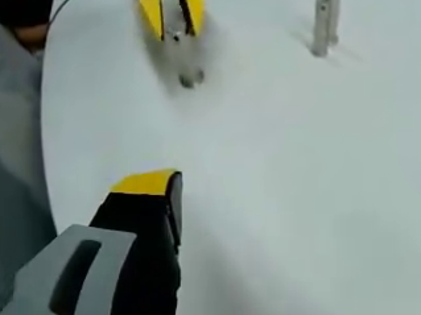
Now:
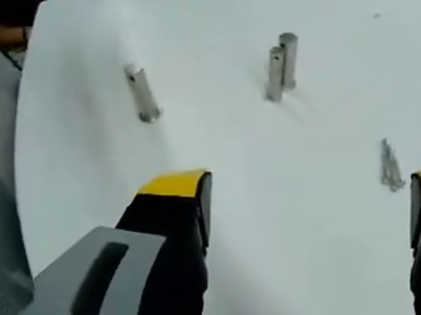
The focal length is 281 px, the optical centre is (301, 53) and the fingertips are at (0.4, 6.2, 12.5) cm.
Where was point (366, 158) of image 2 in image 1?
[419, 103]
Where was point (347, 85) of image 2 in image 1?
[387, 37]
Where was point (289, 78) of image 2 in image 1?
[332, 33]
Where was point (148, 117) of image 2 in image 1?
[190, 83]
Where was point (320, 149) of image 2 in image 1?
[373, 97]
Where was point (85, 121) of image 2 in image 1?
[121, 92]
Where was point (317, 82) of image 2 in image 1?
[358, 36]
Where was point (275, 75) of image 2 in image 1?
[321, 29]
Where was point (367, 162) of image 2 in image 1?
[420, 105]
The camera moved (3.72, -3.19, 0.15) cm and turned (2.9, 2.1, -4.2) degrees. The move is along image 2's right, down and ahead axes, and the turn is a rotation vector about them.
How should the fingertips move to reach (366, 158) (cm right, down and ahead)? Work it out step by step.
Match in image 1: (419, 103)
Lens distortion: too large to triangulate
Depth by eye ≈ 24.8 cm
Right of the camera ≈ 6.1 cm
Down from the camera ≈ 10.0 cm
From the fingertips = (right, down, depth) - fingertips = (6.1, 10.0, 24.8) - (0.4, 6.2, 12.5) = (5.7, 3.8, 12.3) cm
Between the fingers? no
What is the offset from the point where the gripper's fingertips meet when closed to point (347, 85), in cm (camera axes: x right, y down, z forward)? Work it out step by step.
Match in image 1: (387, 37)
Lens distortion: too large to triangulate
Depth by eye ≈ 33.2 cm
Right of the camera = (x - centre x) * depth / focal length = (347 - 301) * 33.2 / 281 = 5.4 cm
Down from the camera = (y - centre y) * depth / focal length = (85 - 53) * 33.2 / 281 = 3.8 cm
From the fingertips = (right, down, depth) - fingertips = (5.4, 3.8, 33.2) - (0.4, 6.2, 12.5) = (5.0, -2.4, 20.7) cm
Between the fingers? no
